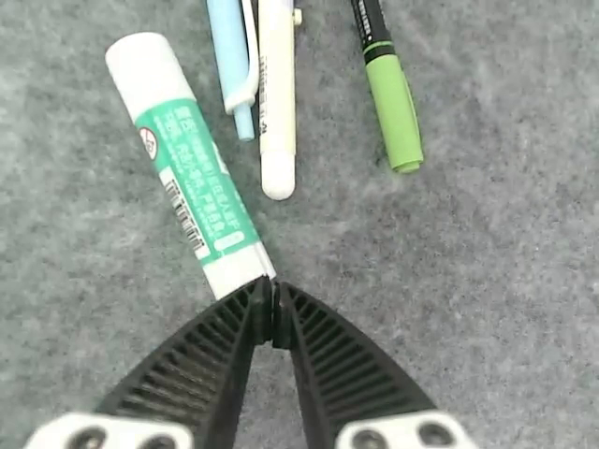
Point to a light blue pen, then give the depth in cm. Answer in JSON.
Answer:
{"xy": [233, 65], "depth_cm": 14.1}

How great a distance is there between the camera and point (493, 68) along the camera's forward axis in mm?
172

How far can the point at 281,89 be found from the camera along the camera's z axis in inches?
5.61

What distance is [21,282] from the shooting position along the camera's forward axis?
0.416 feet

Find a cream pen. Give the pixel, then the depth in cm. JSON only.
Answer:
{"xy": [278, 94], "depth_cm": 14.2}

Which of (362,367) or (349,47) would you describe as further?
(349,47)

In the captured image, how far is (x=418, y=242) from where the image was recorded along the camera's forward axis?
15.6 centimetres

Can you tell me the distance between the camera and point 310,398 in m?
0.086

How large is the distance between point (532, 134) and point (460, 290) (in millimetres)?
72

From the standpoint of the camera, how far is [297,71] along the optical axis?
6.03 inches

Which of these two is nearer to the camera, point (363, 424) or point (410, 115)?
point (363, 424)

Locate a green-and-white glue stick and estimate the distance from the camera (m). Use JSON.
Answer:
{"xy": [188, 168], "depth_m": 0.126}

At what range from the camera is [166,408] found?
79 mm

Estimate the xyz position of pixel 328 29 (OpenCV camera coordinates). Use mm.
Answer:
(8, -73, 158)

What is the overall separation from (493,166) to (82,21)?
156 mm

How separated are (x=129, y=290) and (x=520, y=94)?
0.166 m

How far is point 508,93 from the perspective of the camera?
172 mm

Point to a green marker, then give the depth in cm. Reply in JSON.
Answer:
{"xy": [390, 94], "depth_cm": 14.8}

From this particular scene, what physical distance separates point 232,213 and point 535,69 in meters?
0.142

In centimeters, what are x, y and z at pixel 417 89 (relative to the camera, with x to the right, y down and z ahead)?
(4.3, -5.2, 16.3)
